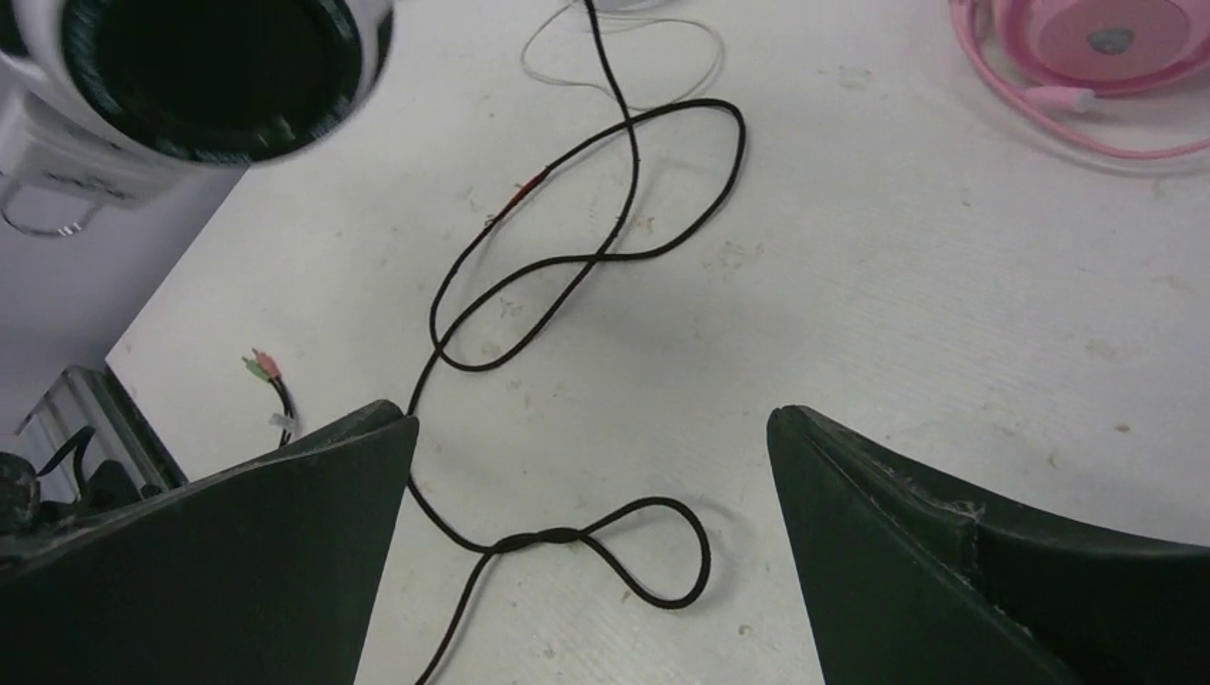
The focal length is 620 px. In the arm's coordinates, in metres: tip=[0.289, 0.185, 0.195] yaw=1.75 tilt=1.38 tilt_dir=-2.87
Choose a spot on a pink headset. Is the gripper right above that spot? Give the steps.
Pink headset: at (1095, 49)
Spot straight below the gripper: (760, 545)
Gap right in the image ≈ 0.192 m
Gap up in the image ≈ 0.199 m
Image right, in the arm's axes = (cos(yaw), sin(yaw)) = (cos(1.75), sin(1.75)) = (-0.178, 0.984)
Image up, in the arm's axes = (-sin(yaw), cos(yaw)) = (-0.984, -0.178)
Move = gap right × image right + gap up × image up = 0.192 × (-0.178, 0.984) + 0.199 × (-0.984, -0.178) = (-0.230, 0.154) m
Target = tip + move = (0.289, 0.185) + (-0.230, 0.154) = (0.059, 0.339) m
Length of the move = √((-0.230)² + 0.154²) = 0.277 m
Lined up (within 0.02 m)? 0.277 ≥ 0.02, so no
